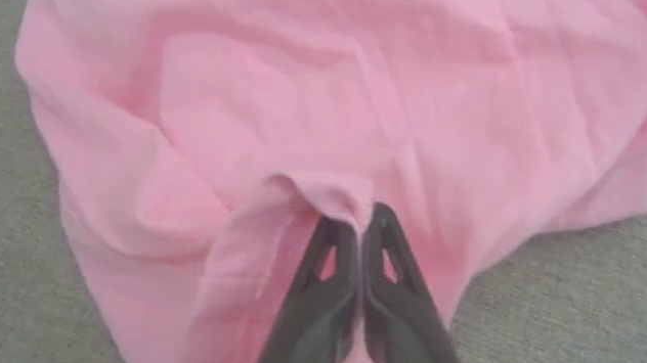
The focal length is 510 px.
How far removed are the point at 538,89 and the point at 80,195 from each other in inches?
5.15

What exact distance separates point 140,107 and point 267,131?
0.162 ft

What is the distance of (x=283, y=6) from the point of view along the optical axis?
0.14m

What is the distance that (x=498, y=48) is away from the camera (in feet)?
0.41

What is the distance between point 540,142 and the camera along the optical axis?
0.400 feet

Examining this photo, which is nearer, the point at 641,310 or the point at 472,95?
the point at 472,95

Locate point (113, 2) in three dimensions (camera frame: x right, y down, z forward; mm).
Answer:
(-68, -57, 161)

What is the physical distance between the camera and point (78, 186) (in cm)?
15.2

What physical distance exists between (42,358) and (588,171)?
159 mm

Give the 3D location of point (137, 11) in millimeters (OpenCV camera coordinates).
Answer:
(-58, -53, 157)

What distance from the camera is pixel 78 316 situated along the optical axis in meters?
0.15

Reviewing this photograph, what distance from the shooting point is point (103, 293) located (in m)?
0.15

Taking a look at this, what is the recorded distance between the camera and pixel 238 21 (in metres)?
0.15

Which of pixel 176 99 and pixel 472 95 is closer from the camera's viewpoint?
pixel 472 95

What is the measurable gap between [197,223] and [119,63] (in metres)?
0.07

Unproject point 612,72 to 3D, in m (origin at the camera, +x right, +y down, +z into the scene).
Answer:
(0.072, -0.027, 0.123)

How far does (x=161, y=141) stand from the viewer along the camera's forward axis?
14.7 cm

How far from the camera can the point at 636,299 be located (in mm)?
155

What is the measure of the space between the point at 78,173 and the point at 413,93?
10.3 centimetres

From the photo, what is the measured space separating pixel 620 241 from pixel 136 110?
166 mm
